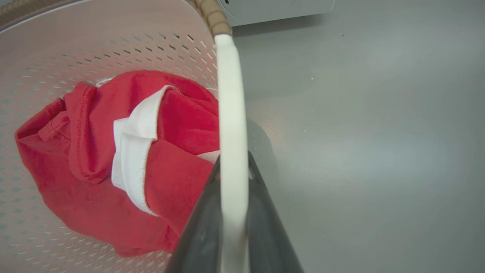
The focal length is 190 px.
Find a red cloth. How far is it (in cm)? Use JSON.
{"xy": [64, 139], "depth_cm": 20.5}
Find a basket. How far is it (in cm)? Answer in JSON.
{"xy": [73, 42], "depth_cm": 17.2}
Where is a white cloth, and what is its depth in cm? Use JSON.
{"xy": [135, 134], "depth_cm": 14.8}
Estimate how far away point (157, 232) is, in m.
0.159
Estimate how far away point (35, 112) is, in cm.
21.1
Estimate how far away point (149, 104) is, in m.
0.160
